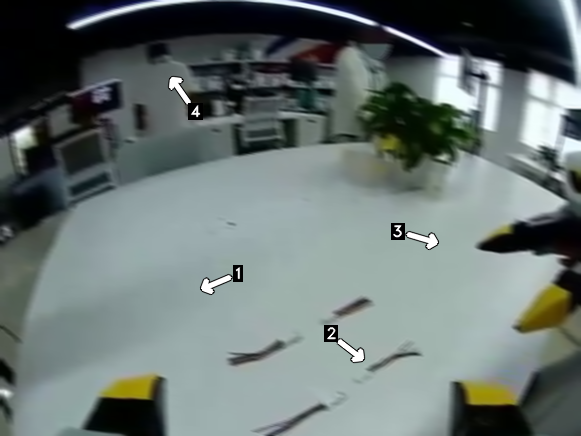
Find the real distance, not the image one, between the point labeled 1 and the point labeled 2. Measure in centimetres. My estimate is 25.0 centimetres.
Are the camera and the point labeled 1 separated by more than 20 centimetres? yes
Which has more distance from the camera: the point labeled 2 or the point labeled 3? My answer is the point labeled 3.
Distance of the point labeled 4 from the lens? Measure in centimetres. Estimated at 211.7 centimetres.
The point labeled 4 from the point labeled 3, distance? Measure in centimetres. About 259.0 centimetres, straight-line.
